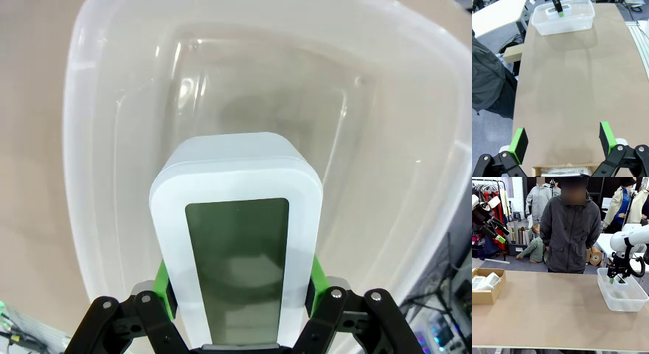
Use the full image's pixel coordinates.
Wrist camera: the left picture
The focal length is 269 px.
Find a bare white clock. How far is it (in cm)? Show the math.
Pixel: (236, 243)
Endpoints: (158, 241), (315, 238)
Size in pixels = √((315 - 158)² + (241 - 238)²) = 157 px
Real size ≈ 6.0 cm
Depth = focal length · real size / size in pixels = 269 · 6.0 / 157 = 10.3 cm
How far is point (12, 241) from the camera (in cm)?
28.3
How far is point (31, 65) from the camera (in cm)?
18.5
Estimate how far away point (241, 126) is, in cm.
20.8
